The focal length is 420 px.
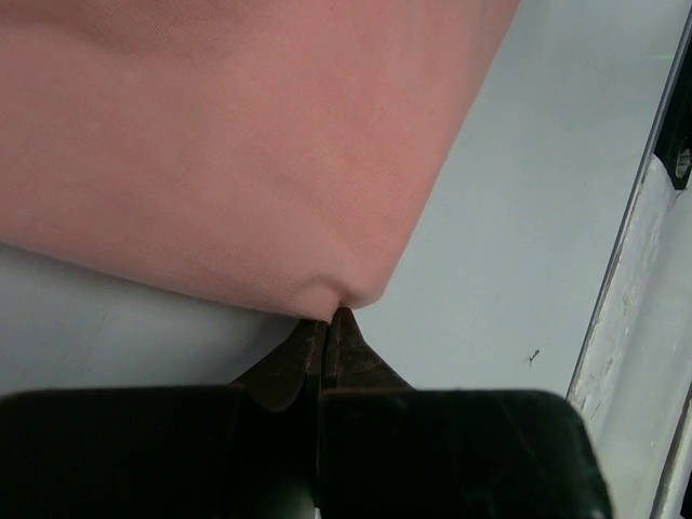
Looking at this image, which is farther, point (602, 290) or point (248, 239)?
point (602, 290)

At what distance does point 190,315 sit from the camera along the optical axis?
119 mm

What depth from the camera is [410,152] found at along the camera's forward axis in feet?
0.513

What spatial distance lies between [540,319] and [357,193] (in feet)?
0.566

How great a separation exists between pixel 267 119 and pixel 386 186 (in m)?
0.050

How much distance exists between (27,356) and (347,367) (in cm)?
7.3

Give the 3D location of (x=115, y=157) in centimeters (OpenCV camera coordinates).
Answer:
(-5.5, -2.6, 9.9)

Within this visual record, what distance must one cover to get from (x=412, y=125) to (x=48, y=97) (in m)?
0.110

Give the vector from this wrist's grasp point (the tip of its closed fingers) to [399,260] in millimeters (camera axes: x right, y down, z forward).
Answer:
(26, -18, 20)

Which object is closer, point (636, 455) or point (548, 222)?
point (548, 222)

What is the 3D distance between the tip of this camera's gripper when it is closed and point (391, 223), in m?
0.039

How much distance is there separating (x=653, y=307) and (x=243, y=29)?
0.489 m

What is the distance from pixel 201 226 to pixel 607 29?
271 millimetres

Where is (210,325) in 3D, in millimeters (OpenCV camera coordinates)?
(-40, 18, 123)

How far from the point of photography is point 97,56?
0.094m

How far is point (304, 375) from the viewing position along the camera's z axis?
85mm

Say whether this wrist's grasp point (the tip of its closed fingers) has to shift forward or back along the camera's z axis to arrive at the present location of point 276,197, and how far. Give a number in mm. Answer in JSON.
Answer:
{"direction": "back", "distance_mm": 23}

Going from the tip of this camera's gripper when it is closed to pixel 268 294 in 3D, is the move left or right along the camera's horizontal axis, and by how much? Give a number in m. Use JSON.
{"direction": "left", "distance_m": 0.018}

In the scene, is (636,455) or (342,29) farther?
(636,455)

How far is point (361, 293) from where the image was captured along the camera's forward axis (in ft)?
0.505

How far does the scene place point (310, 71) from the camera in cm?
12.5

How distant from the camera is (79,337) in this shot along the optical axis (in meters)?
0.102

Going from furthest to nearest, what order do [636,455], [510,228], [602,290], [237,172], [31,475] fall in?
[636,455] > [602,290] > [510,228] > [237,172] > [31,475]

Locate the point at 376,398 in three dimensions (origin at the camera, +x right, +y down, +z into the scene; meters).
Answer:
(0.002, 0.011, 0.034)

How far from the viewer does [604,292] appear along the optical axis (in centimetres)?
32.1

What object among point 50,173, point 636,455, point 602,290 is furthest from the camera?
point 636,455

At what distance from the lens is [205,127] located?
0.361 ft
